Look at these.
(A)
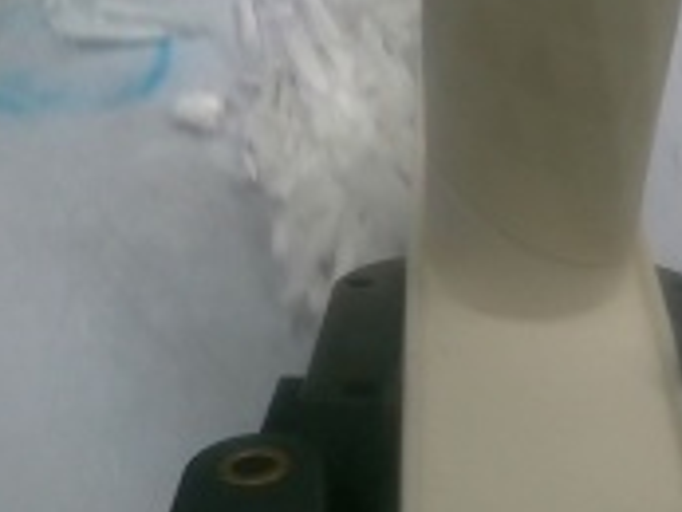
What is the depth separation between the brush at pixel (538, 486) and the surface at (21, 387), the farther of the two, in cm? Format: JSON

{"answer_cm": 10.3}

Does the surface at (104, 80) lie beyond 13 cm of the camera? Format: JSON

{"answer": true}

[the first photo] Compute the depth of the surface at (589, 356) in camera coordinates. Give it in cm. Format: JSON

{"answer_cm": 8.5}

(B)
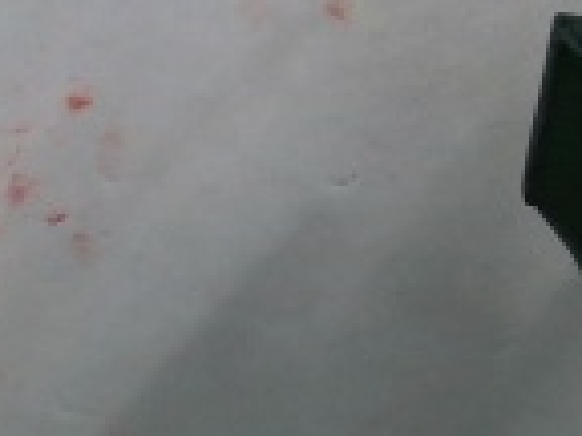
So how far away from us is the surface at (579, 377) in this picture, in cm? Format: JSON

{"answer_cm": 11.6}

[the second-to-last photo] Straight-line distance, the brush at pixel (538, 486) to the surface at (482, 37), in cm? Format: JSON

{"answer_cm": 4.3}

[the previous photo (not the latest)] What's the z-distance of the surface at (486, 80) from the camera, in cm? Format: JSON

{"answer_cm": 8.6}

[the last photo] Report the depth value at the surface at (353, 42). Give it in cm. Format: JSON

{"answer_cm": 14.0}

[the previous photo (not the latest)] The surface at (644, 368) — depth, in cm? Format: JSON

{"answer_cm": 8.3}

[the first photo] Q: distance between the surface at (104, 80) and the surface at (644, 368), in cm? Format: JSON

{"answer_cm": 17.7}

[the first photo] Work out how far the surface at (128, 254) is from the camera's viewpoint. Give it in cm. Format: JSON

{"answer_cm": 19.5}

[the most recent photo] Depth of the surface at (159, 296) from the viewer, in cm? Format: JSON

{"answer_cm": 13.1}

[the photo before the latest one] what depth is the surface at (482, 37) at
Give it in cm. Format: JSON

{"answer_cm": 8.4}

